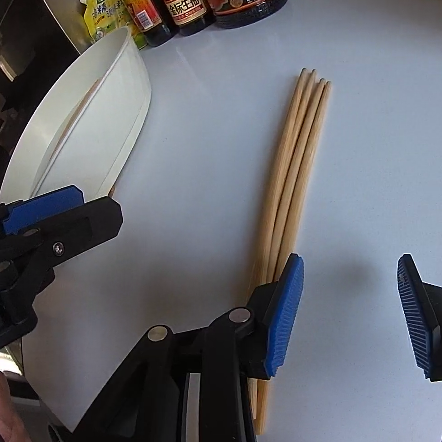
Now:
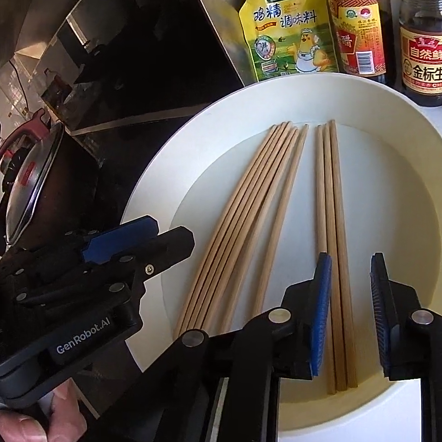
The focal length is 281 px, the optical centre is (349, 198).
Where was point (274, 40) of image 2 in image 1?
[105, 28]
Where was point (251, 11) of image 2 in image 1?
[90, 13]
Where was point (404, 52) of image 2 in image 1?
[164, 0]
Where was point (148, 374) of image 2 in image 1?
on the gripper
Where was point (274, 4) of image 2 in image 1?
[102, 3]
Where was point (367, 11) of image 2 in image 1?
out of view
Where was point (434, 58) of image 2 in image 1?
out of view
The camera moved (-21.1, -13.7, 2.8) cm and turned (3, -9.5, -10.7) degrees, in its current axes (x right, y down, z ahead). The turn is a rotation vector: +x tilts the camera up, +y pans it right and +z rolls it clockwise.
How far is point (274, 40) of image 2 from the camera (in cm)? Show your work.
Same point in image 1: (105, 28)
Lens distortion: too large to triangulate
Depth by eye ≈ 31.7 cm
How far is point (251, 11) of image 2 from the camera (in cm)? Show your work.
Same point in image 1: (90, 13)
Lens distortion: too large to triangulate
Depth by eye ≈ 29.2 cm
